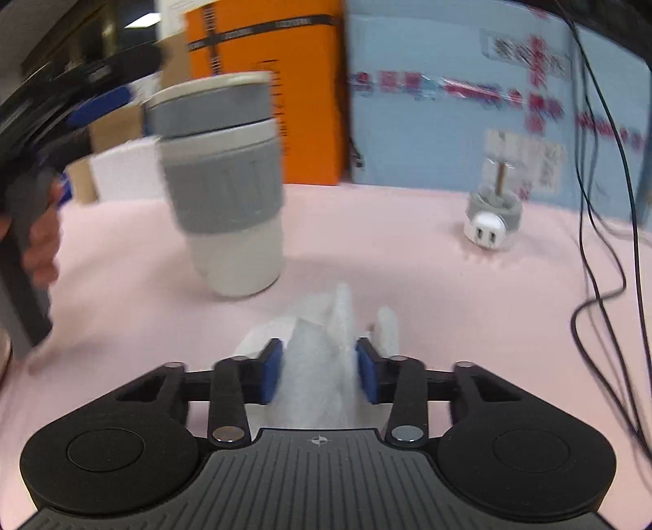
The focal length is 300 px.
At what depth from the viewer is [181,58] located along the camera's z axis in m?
0.397

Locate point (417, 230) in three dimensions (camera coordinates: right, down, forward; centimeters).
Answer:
(10.2, -4.3, 29.7)

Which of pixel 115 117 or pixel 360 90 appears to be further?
pixel 115 117

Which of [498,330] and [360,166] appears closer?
[498,330]

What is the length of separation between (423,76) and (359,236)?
0.747ft

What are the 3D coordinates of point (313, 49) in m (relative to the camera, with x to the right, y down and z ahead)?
(-0.004, -0.272, 0.298)

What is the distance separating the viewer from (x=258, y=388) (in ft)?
0.295

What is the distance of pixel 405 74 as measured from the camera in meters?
0.309

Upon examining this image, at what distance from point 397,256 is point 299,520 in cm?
24.4

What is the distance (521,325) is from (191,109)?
0.818 feet

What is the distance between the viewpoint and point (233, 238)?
0.610 feet

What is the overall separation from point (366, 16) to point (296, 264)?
32.0 centimetres

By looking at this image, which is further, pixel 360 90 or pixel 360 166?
pixel 360 166

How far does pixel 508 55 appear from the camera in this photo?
0.251 metres

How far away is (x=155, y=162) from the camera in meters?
0.407

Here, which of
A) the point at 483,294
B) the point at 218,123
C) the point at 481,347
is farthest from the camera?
the point at 483,294

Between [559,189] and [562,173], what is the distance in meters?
0.026

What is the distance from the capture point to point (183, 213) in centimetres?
17.5

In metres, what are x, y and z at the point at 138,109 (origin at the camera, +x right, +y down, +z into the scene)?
(-0.359, -0.330, 0.475)

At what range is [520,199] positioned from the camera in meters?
0.355

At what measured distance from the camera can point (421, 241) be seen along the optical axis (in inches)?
10.97

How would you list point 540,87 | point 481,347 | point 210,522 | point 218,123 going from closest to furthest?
point 210,522
point 218,123
point 481,347
point 540,87

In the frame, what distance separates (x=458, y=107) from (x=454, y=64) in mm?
59
